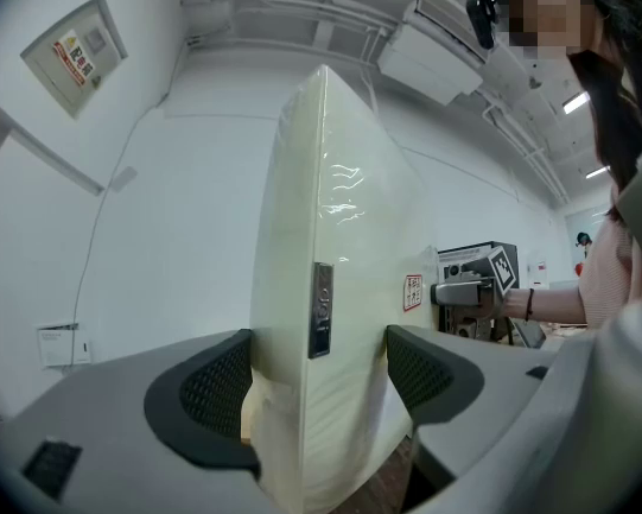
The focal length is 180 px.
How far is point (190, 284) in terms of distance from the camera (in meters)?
0.777

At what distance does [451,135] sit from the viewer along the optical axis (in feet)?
4.655

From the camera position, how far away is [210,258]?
819 millimetres

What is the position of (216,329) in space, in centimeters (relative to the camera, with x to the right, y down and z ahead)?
(-50.7, 36.0, 78.5)

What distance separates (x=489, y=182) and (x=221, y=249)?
267.5 centimetres

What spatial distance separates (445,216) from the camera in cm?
120.4

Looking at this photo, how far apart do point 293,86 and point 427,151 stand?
1.253m

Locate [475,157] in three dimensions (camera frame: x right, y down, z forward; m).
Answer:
(1.796, -1.125, 1.487)

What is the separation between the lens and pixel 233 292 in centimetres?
83.1

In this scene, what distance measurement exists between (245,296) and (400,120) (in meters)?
1.809

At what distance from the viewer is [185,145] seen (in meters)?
0.824

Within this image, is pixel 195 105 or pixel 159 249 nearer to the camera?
pixel 159 249

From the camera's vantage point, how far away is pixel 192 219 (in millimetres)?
813

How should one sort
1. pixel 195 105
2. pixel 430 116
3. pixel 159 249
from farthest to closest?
1. pixel 430 116
2. pixel 195 105
3. pixel 159 249

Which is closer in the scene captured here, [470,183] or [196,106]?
[196,106]

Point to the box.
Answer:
(328,293)

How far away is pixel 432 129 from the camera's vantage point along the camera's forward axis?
1341mm

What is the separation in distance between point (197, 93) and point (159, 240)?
3.643 feet
